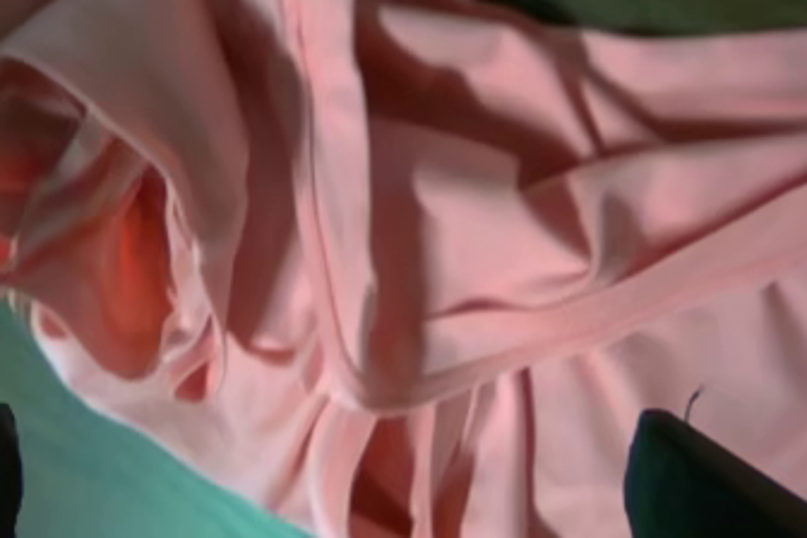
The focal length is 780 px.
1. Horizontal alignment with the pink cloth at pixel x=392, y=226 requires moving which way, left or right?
right
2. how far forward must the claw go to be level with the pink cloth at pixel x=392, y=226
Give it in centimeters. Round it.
12
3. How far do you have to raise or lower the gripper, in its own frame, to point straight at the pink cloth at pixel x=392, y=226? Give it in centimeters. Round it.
down 3
